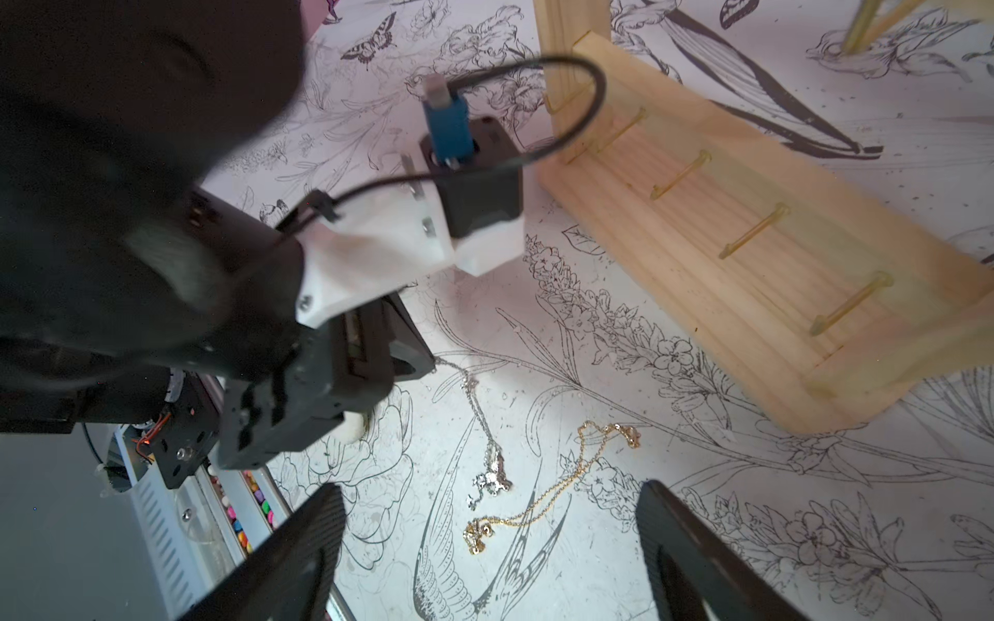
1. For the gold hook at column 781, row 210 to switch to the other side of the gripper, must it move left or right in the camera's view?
left
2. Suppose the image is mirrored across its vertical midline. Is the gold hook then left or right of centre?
left
